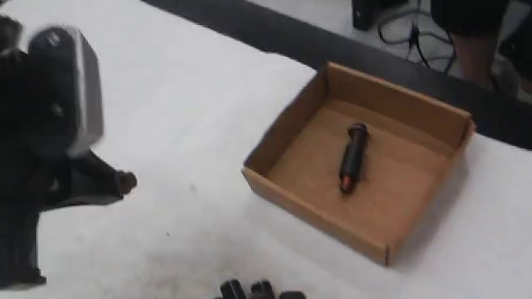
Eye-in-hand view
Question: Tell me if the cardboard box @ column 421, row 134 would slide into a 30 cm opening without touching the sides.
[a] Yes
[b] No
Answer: [a]

